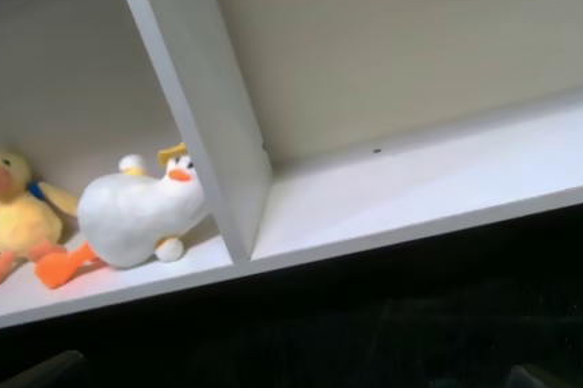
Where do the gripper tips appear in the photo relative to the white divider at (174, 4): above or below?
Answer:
Below.
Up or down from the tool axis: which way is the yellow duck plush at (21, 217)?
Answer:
Down.
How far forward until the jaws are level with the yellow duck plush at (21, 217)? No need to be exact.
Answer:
30 centimeters.
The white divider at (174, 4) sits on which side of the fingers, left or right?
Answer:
Left.
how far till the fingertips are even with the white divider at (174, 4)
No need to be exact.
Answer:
24 centimeters.
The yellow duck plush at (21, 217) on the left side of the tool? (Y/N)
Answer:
Y.
